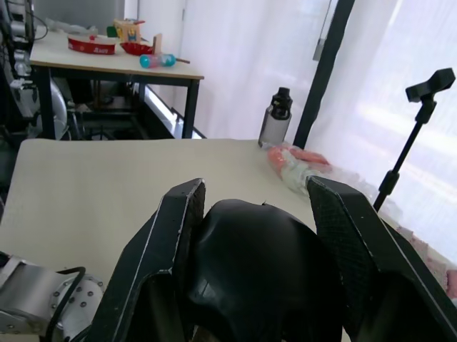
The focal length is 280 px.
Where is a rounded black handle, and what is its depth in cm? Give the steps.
Position in the image: (260, 256)
Edges: (188, 270), (335, 270)
Size in the image = 335 - 188 = 147 px
True size ≈ 3.8 cm
Depth = focal length · true size / size in the image = 280 · 3.8 / 147 = 7.2 cm
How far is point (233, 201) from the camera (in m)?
0.088
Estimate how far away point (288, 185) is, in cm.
71.4
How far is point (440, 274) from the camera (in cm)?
51.3
